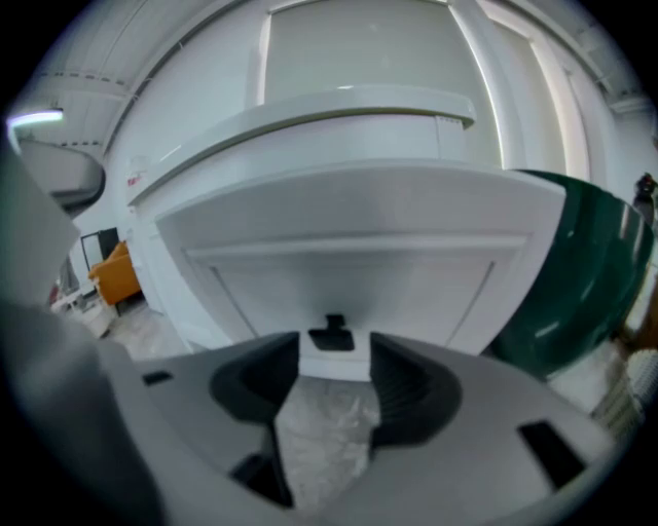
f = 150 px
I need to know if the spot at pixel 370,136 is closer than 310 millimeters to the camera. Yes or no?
Yes.

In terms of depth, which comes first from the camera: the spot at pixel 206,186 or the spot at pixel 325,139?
The spot at pixel 325,139 is the nearer one.

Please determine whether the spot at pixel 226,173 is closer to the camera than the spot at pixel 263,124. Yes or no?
No.

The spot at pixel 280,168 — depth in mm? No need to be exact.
Its depth is about 229 millimeters.

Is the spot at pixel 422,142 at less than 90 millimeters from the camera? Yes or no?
No.

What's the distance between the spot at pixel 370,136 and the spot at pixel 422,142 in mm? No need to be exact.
~80 millimeters

